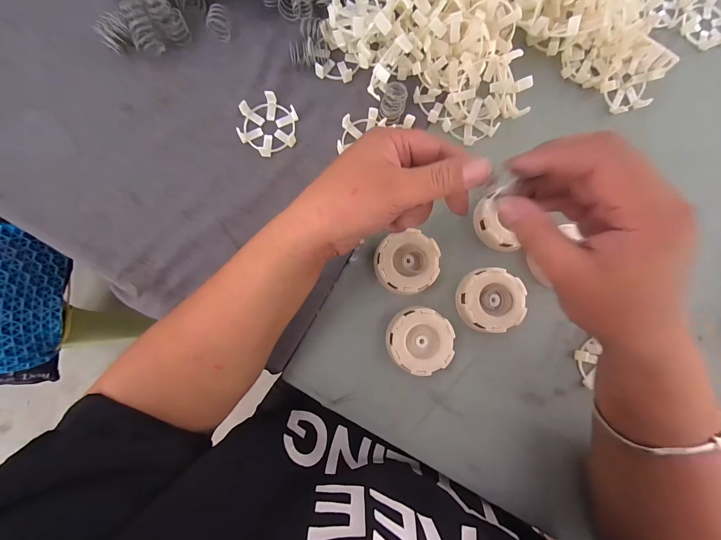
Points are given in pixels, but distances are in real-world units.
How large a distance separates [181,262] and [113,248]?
70 millimetres

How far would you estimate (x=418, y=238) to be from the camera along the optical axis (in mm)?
293

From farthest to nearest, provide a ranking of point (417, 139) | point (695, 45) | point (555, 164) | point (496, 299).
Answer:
point (695, 45) → point (496, 299) → point (417, 139) → point (555, 164)

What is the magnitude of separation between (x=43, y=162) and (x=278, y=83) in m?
0.24

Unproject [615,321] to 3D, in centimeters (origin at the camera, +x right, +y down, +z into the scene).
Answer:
(14.5, 3.0, 17.4)

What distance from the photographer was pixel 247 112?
30.8cm

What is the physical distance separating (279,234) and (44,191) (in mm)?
269

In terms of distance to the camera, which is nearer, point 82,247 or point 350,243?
point 350,243

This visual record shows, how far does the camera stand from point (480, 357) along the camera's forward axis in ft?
1.01

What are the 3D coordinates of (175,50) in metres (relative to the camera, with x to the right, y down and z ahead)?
(-0.185, -0.220, 0.306)

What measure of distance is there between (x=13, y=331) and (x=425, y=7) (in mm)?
744

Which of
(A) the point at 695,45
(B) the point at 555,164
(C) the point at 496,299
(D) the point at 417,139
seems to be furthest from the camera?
(A) the point at 695,45

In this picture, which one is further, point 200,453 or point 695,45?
point 695,45

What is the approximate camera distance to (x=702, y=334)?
31.0 cm

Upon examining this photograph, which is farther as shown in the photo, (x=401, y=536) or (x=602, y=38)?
(x=602, y=38)

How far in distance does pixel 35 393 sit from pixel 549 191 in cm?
135.5

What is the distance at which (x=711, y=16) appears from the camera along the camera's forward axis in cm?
33.8

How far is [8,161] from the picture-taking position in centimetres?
29.4

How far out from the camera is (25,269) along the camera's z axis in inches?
19.95

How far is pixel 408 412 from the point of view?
0.991ft

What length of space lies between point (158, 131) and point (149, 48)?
78mm

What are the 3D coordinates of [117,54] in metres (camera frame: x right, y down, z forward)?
(-0.241, -0.214, 0.304)

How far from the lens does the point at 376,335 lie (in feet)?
1.01
